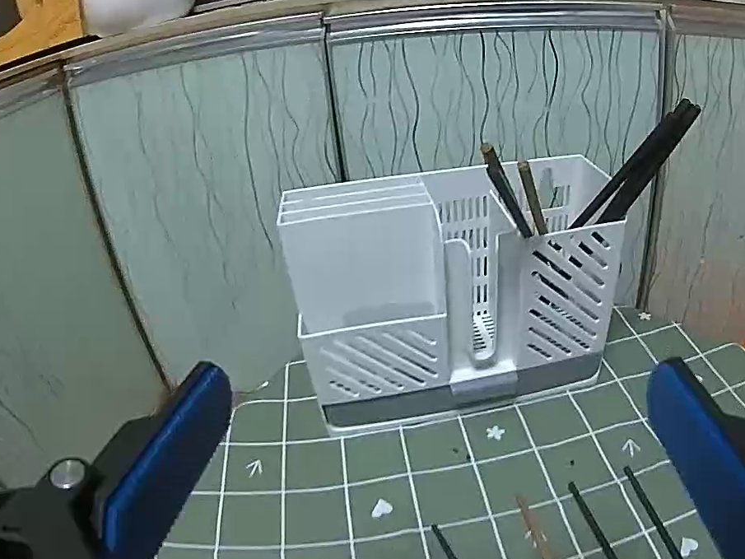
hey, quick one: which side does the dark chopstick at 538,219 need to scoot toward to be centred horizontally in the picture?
Left.
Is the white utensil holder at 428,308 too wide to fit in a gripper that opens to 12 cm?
Yep.
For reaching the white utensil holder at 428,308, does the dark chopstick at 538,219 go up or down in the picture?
Down.
